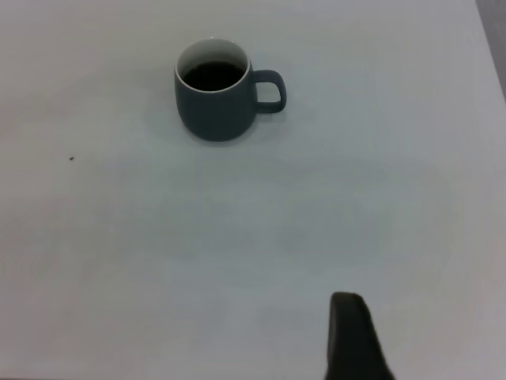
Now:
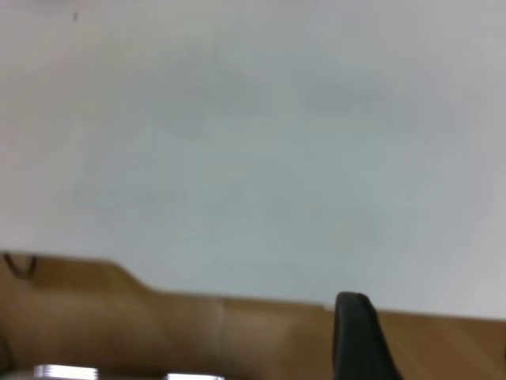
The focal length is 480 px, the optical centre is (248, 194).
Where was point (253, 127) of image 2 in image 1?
[226, 240]
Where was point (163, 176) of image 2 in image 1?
[139, 292]
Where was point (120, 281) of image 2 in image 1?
out of view
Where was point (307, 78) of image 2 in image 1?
[273, 194]
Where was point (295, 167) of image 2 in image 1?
[269, 275]
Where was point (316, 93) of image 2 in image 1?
[283, 207]
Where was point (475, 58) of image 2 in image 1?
[422, 170]
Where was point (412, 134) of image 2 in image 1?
[376, 239]
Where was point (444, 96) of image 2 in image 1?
[400, 203]
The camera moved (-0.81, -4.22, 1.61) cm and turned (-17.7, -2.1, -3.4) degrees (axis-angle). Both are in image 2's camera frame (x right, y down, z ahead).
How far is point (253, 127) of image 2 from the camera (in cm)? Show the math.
Match in image 1: (226, 240)
Lens distortion: small
With the camera's turn undone = (226, 240) rotated by (17.7, 2.1, 3.4) degrees = (245, 89)
Shift in y = 89 - 127 = -38 px
Pixels from centre = 89 - 194 = -105 px
Depth = (focal length · move down - pixels from centre · move ahead) / shift = (480 · (-4.22) - (-105) · 1.61) / (-38) = (-2025.6 - (-169.05)) / (-38) = -1856.55 / (-38) = 48.9 cm
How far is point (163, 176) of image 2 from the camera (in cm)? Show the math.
Match in image 1: (139, 292)
Lens distortion: small
With the camera's turn undone = (139, 292) rotated by (17.7, 2.1, 3.4) degrees = (158, 136)
Shift in y = 136 - 176 = -40 px
Pixels from centre = 136 - 194 = -58 px
Depth = (focal length · move down - pixels from centre · move ahead) / shift = (480 · (-4.22) - (-58) · 1.61) / (-40) = (-2025.6 - (-93.38)) / (-40) = -1932.22 / (-40) = 48.3 cm
